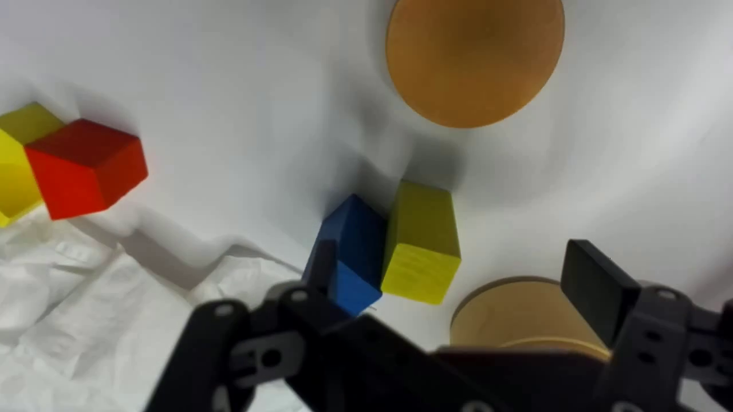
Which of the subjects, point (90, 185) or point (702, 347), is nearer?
point (702, 347)

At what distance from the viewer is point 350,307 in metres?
0.186

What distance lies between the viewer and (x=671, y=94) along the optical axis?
19.0 centimetres

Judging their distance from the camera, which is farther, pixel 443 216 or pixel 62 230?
pixel 62 230

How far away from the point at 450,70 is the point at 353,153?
0.066m

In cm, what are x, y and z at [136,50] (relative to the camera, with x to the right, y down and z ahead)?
(-11.1, -7.5, 20.0)

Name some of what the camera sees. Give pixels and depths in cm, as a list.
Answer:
- small blue toy block (352,251): 18.8 cm
- small plain yellow toy block (424,240): 17.8 cm

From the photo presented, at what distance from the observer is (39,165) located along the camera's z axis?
191 millimetres

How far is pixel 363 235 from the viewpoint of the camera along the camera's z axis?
0.206 metres

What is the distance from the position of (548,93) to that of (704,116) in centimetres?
7.2

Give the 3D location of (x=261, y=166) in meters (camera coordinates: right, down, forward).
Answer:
(-0.058, -0.023, 0.227)

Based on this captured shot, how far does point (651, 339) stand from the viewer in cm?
9.0

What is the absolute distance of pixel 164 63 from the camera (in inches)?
7.98

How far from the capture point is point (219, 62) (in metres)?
0.200

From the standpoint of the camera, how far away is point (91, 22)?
0.195 meters

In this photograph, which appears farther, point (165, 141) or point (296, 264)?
point (296, 264)

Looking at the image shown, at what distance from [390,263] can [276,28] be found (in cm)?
11.7

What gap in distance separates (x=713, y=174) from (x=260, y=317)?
22.5 centimetres
